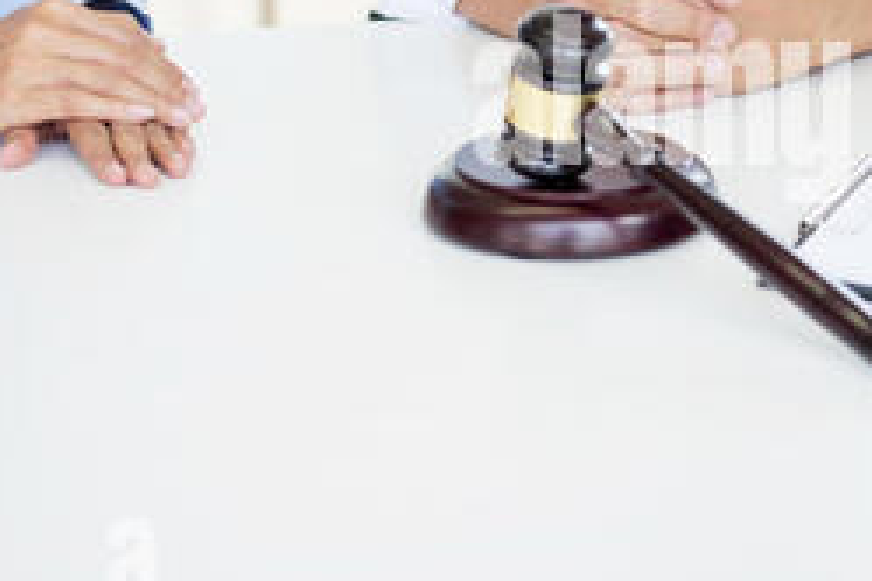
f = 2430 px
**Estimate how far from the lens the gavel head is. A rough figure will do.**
About 0.98 metres

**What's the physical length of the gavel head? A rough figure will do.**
About 0.07 metres

